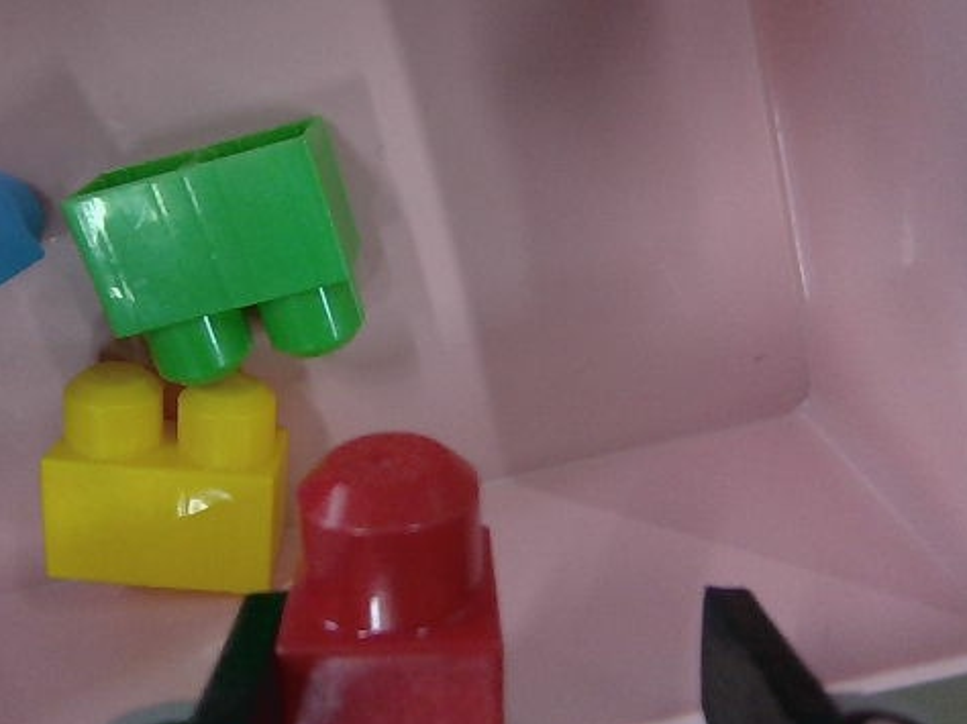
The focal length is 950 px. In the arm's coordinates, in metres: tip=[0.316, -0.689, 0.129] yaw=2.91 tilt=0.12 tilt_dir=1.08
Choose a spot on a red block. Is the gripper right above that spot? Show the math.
Red block: pixel (388, 616)
Spot straight below the gripper: (494, 633)
Gap right in the image ≈ -0.016 m
Gap up in the image ≈ 0.013 m
Image right, in the arm's axes = (cos(yaw), sin(yaw)) = (cos(2.91), sin(2.91)) = (-0.973, 0.230)
Image up, in the arm's axes = (-sin(yaw), cos(yaw)) = (-0.230, -0.973)
Move = gap right × image right + gap up × image up = -0.016 × (-0.973, 0.230) + 0.013 × (-0.230, -0.973) = (0.013, -0.016) m
New position = tip + move = (0.316, -0.689) + (0.013, -0.016) = (0.329, -0.705) m
Distance to move = √(0.013² + (-0.016)²) = 0.021 m
Lined up (within 0.02 m)? 0.021 ≥ 0.02, so no
